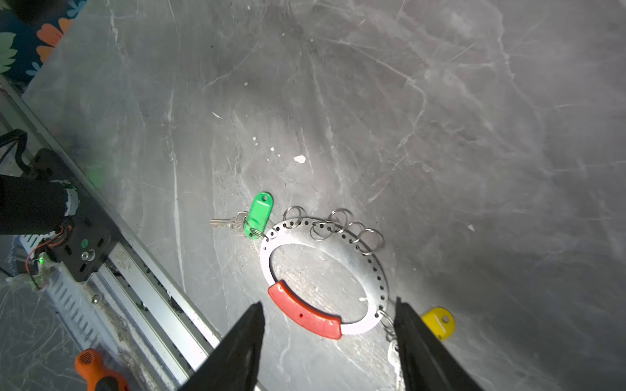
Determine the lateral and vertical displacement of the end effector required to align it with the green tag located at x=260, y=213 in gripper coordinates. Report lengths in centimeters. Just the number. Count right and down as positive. [-7.1, 4.3]
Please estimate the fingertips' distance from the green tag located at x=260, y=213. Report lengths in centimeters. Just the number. 16.3
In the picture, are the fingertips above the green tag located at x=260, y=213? no
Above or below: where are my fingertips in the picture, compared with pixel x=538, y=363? above
